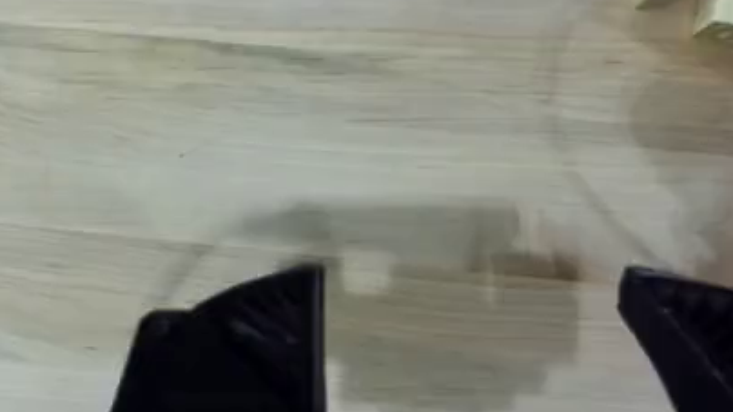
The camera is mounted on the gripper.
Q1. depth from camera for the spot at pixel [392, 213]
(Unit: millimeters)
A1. about 434 millimetres

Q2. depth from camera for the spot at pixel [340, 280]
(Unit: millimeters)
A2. about 429 millimetres

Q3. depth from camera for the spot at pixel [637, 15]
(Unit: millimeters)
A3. about 452 millimetres

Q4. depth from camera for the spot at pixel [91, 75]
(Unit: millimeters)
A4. about 440 millimetres

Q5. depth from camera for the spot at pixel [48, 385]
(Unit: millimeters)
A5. about 417 millimetres

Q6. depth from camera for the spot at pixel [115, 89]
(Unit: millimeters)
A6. about 439 millimetres

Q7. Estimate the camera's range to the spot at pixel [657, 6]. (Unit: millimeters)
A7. about 452 millimetres

